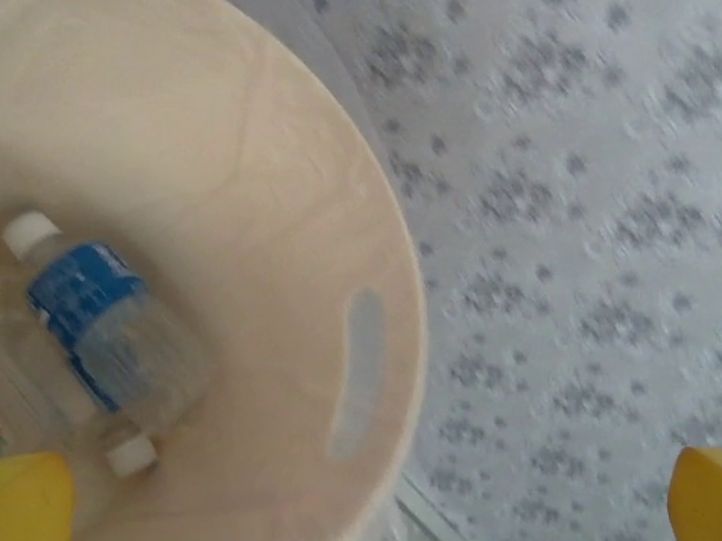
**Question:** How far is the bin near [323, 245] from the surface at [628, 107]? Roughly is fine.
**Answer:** 185mm

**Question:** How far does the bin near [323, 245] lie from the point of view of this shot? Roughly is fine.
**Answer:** 329mm

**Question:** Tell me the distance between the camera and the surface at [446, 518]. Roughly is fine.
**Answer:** 644mm

